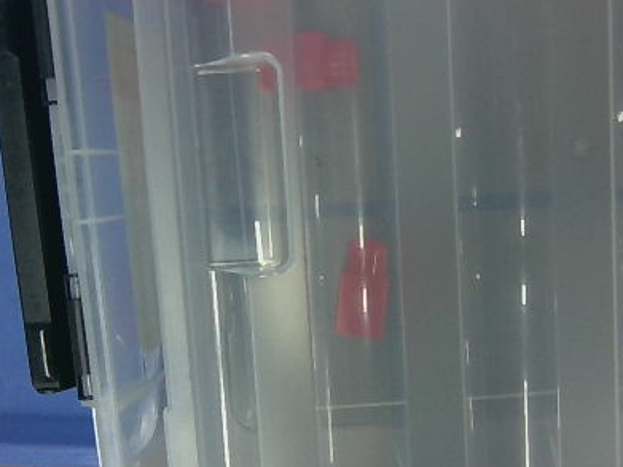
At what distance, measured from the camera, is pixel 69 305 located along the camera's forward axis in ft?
1.03

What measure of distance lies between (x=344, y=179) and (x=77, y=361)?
0.21 metres

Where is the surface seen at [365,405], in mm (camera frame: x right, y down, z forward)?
(35, 111, 473)

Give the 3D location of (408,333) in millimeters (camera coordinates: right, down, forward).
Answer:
(62, 64, 467)

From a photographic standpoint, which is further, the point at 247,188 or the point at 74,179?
the point at 247,188

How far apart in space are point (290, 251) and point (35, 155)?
0.18 meters

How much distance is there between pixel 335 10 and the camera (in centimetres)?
44.9

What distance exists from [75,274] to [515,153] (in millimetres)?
275

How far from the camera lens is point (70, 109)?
0.983ft

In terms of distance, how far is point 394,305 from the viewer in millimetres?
466

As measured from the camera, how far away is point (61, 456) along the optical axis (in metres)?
0.47

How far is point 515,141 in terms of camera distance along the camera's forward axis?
45.3 centimetres

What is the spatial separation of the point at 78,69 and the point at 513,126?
265 millimetres

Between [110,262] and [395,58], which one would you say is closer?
[110,262]

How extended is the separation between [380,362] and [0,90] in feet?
0.89

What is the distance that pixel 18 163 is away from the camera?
32.2cm

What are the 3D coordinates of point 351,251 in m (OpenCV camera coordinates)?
(0.025, 0.011, 0.464)

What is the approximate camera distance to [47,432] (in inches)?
18.71

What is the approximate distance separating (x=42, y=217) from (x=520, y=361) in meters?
0.30

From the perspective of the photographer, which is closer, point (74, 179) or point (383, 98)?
point (74, 179)

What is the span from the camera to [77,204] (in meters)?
0.30
